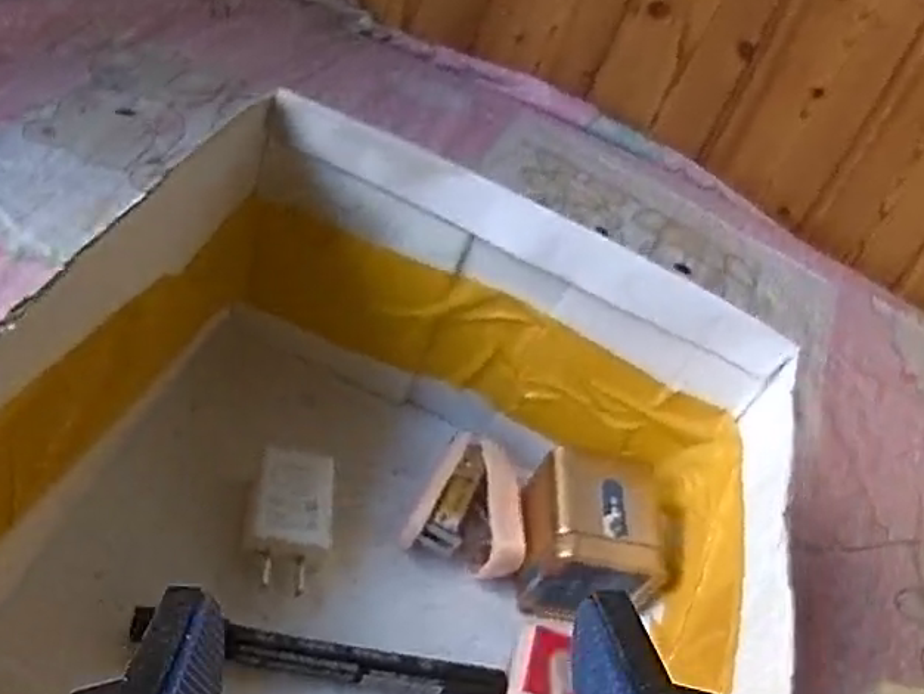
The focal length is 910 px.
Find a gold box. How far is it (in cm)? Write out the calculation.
Pixel: (594, 526)
Edges: (526, 531), (661, 540)
Apparent span = √((661 - 526)² + (540 - 531)²) = 135 px
True span ≈ 5.2 cm
Distance = focal length × true span / apparent span = 910 × 5.2 / 135 = 35.1 cm
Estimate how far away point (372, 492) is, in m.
0.369
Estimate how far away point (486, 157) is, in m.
0.561
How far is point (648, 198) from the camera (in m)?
0.582
